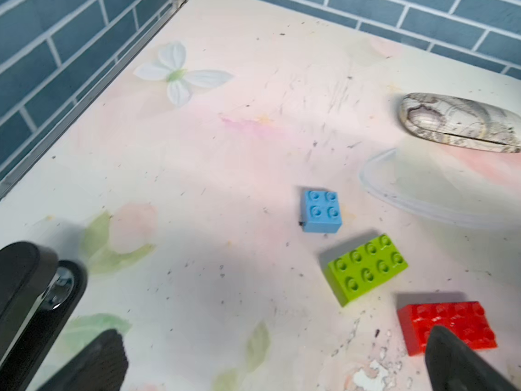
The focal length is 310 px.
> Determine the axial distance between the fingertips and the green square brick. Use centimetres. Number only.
13
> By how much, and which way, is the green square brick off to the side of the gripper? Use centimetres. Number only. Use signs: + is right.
+8
